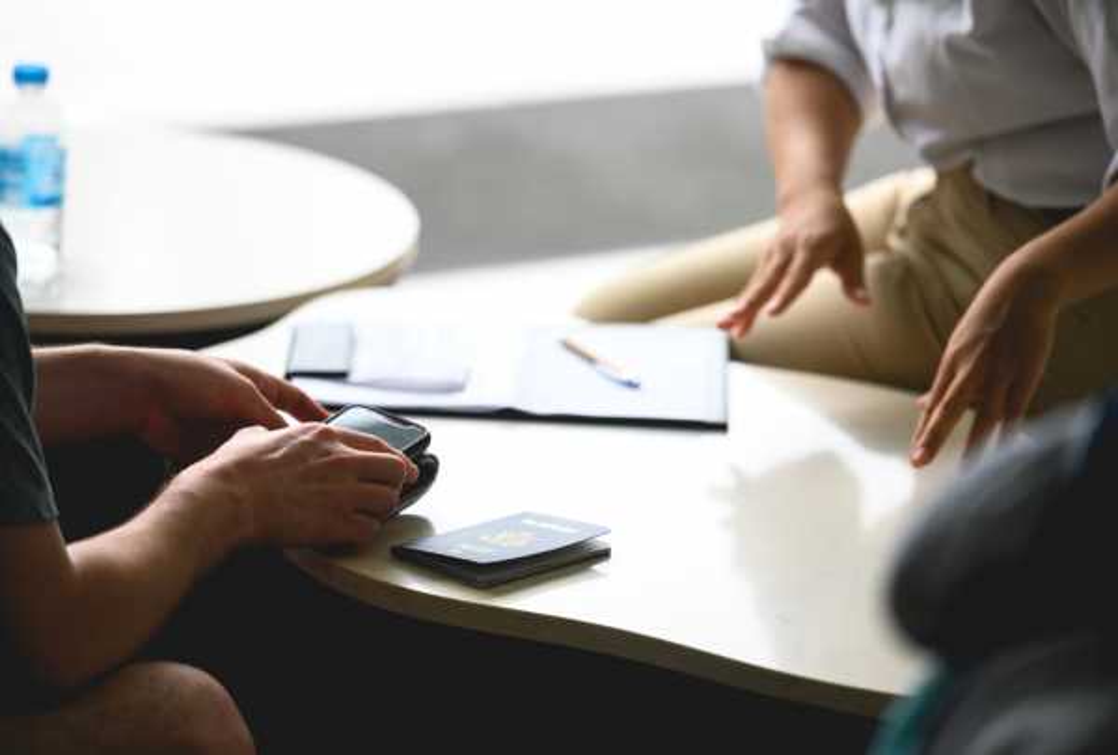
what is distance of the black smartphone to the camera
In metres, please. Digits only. 1.29
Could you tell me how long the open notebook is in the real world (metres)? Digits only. 0.39
